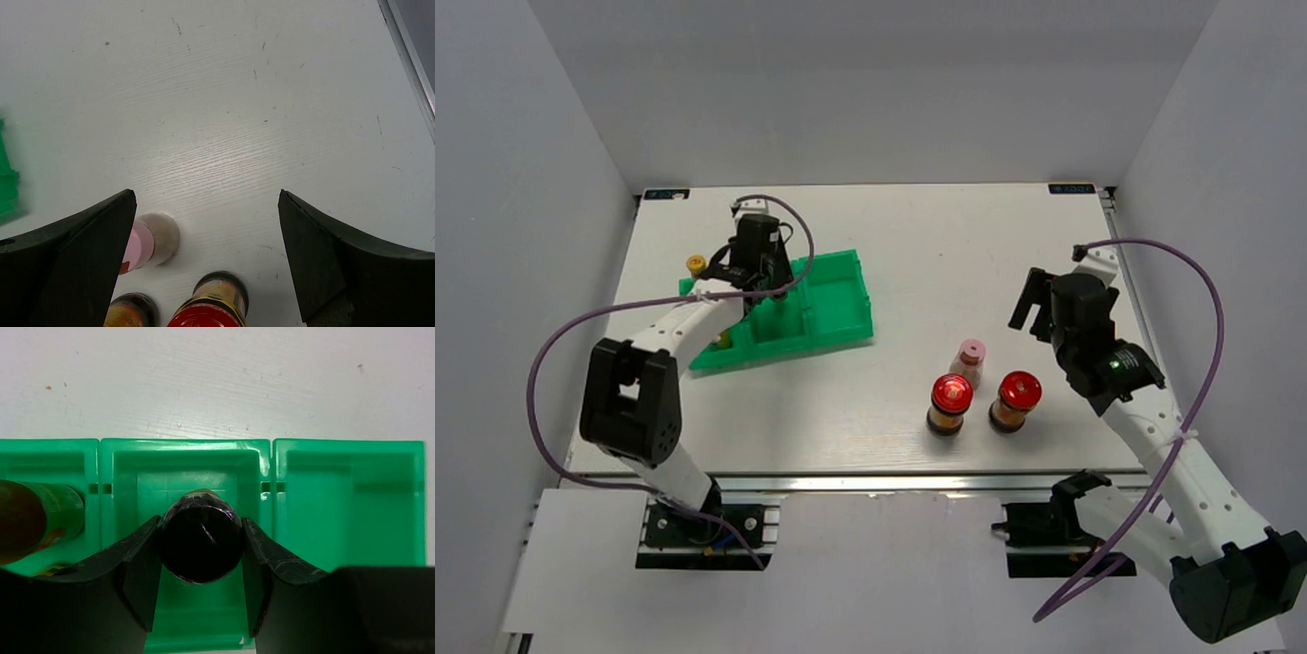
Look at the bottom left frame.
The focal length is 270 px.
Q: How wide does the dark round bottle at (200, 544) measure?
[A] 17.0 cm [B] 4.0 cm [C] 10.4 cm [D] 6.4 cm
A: B
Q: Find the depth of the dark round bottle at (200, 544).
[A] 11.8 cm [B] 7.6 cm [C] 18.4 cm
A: A
